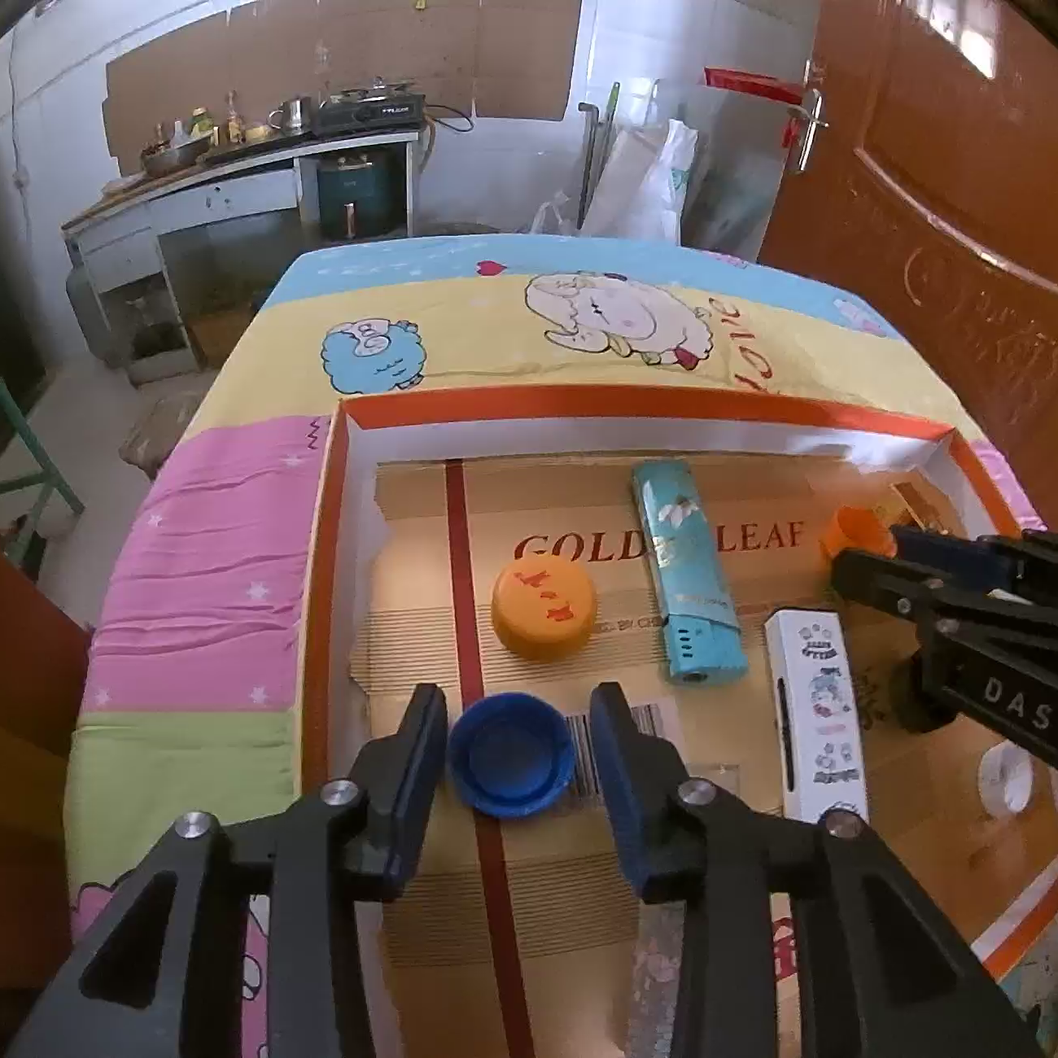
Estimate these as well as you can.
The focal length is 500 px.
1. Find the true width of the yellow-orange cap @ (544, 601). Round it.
I'd say 3 centimetres.
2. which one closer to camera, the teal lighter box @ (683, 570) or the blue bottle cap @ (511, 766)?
The blue bottle cap is nearer the lens.
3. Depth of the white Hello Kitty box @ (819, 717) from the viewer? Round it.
12 centimetres.
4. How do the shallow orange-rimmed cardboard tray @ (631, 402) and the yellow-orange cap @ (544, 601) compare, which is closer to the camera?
It's the yellow-orange cap.
